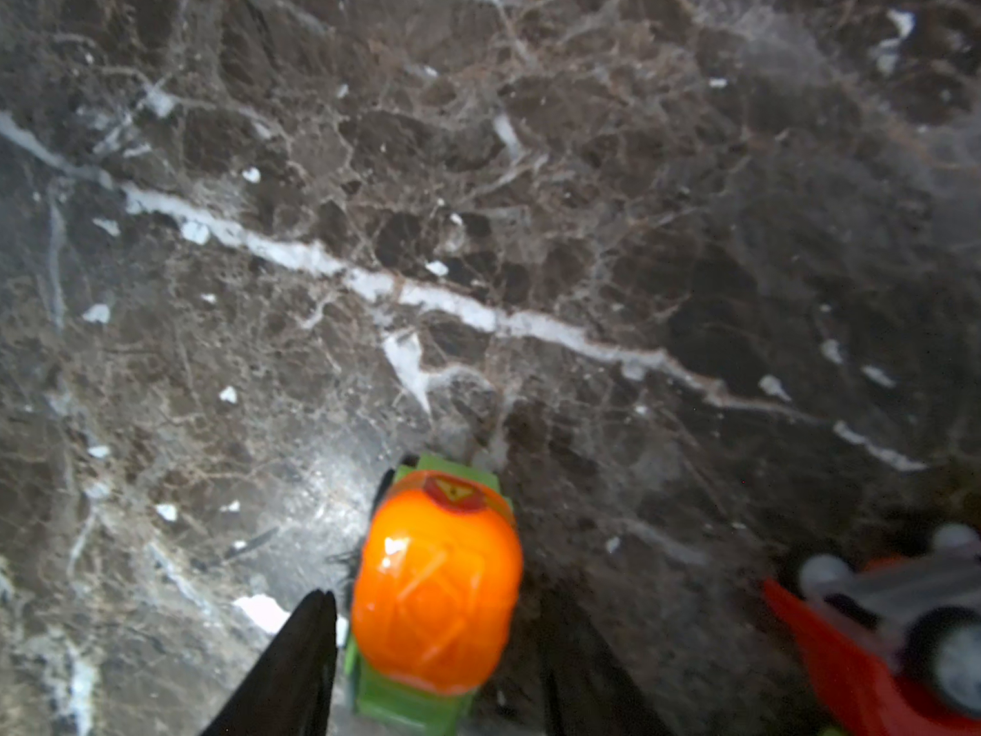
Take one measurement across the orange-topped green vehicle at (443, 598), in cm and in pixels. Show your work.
Actual size ≈ 2.5 cm
Edges: (355, 578), (512, 615)
Apparent size = sqrt((512 - 355)^2 + (615 - 578)^2) = 161 px
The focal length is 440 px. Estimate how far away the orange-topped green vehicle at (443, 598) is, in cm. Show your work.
Distance from the camera = focal length * actual size / apparent size = 440 * 2.5 / 161 = 6.8 cm
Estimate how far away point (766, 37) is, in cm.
9.4
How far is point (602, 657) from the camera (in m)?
0.070
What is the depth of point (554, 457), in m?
0.099
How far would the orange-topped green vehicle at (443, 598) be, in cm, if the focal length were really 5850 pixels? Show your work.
Distance from the camera = focal length * actual size / apparent size = 5850 * 2.5 / 161 = 90.8 cm
